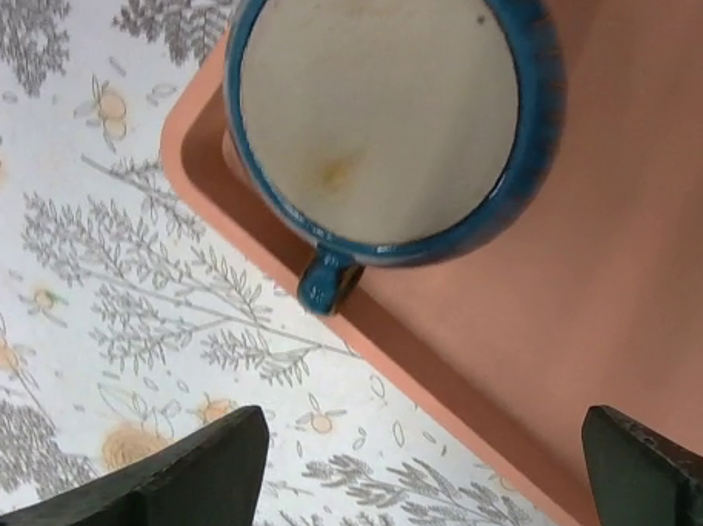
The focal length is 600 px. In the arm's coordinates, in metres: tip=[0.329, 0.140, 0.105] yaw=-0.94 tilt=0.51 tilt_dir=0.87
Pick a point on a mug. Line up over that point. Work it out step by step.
Mug: pixel (396, 97)
Going straight down, the gripper lands at: (451, 318)
Error right in the picture ≈ -0.006 m
Error up in the picture ≈ 0.075 m
Picture right, in the arm's axes = (cos(yaw), sin(yaw)) = (cos(-0.94), sin(-0.94)) = (0.590, -0.808)
Picture up, in the arm's axes = (-sin(yaw), cos(yaw)) = (0.808, 0.590)
Move = error right × picture right + error up × picture up = -0.006 × (0.590, -0.808) + 0.075 × (0.808, 0.590) = (0.057, 0.049) m
Target = tip + move = (0.329, 0.140) + (0.057, 0.049) = (0.386, 0.189) m
Distance to move = √(0.057² + 0.049²) = 0.075 m
Lined up to begin with (within 0.02 m)? 0.075 ≥ 0.02, so no
